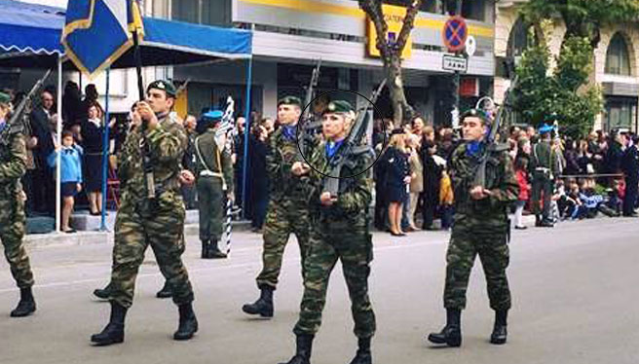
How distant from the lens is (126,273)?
28.4ft

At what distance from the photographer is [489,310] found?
10974mm

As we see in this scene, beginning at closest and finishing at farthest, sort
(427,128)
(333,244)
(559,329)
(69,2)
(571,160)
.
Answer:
(333,244), (559,329), (69,2), (427,128), (571,160)

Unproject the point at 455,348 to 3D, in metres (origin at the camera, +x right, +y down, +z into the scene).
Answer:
(1.06, 1.30, 9.04)

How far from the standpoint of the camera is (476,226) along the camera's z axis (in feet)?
29.7

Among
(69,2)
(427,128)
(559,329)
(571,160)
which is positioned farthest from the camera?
(571,160)

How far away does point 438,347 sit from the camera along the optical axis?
29.7ft

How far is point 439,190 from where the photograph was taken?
20.5 m

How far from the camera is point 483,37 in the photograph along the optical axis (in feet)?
111

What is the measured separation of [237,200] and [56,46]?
5.19m

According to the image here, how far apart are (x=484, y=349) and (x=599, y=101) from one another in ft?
71.1

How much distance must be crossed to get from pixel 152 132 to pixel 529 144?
13717 mm

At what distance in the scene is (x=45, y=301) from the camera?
10.9m

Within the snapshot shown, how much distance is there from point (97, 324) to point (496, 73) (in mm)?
26393

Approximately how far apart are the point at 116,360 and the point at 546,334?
3703 millimetres

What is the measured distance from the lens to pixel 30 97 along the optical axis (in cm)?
971

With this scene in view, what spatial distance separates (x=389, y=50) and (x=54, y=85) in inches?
348

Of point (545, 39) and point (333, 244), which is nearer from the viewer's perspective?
point (333, 244)

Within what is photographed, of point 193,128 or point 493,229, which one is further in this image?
point 193,128

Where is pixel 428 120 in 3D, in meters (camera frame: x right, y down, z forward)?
(3.19, -1.82, 34.25)

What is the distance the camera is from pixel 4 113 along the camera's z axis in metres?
9.68

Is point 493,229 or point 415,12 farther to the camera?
point 415,12

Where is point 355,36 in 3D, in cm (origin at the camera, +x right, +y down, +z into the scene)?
(89, -364, 2909)
